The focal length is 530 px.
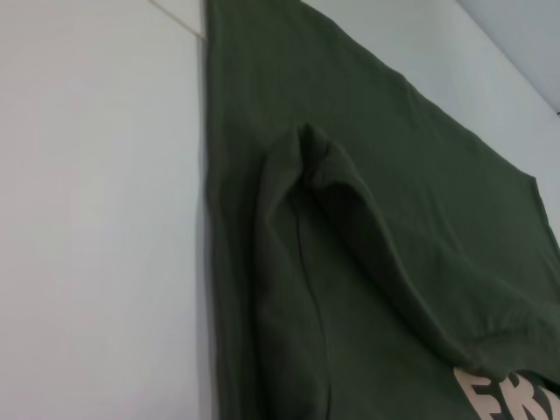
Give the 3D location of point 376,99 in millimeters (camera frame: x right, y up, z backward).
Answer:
(89, 100, -465)

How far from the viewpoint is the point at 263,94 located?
0.34 metres

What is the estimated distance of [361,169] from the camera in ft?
1.26

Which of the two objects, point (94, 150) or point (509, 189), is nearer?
point (94, 150)

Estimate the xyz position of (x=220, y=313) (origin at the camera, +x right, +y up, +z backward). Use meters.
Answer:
(-0.023, -0.043, -0.228)

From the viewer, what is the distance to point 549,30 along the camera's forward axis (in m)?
0.97

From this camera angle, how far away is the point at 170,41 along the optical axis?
0.30m

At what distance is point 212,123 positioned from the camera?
0.943 ft

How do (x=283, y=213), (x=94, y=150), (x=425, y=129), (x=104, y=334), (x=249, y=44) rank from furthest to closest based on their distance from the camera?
(x=425, y=129) > (x=249, y=44) > (x=283, y=213) > (x=94, y=150) > (x=104, y=334)

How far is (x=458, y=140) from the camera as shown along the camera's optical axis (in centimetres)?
56.6

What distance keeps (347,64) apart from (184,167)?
0.25m

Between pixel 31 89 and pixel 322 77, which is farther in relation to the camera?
pixel 322 77

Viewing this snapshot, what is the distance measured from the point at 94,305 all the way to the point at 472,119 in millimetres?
568

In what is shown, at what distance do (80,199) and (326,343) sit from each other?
0.13 metres

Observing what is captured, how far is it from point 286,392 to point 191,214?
3.51 inches

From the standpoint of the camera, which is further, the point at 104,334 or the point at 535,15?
the point at 535,15

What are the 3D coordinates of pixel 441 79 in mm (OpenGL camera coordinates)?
(200, 160, -640)

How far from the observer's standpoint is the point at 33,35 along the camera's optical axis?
0.767 feet

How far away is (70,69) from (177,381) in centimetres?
14.3

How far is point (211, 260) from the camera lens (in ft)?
0.79

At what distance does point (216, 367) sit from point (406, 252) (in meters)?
0.20

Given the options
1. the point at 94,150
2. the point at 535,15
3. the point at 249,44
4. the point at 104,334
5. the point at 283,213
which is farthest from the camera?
the point at 535,15

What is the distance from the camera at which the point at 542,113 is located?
100.2 cm
